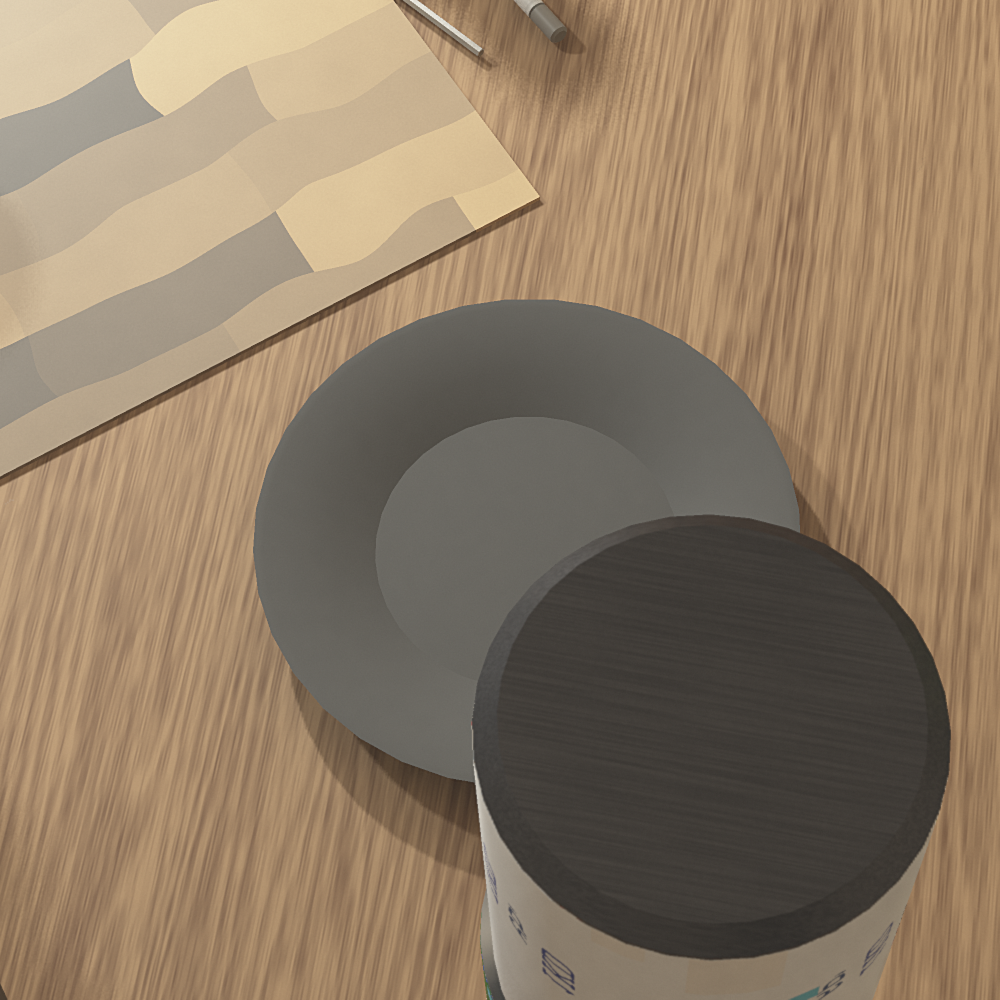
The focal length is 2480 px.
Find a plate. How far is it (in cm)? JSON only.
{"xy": [482, 497], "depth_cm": 76.8}
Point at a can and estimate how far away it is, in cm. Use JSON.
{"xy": [704, 769], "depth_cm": 37.6}
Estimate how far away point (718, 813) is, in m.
0.372
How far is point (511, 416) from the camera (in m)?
0.781
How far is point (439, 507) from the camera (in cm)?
76.6
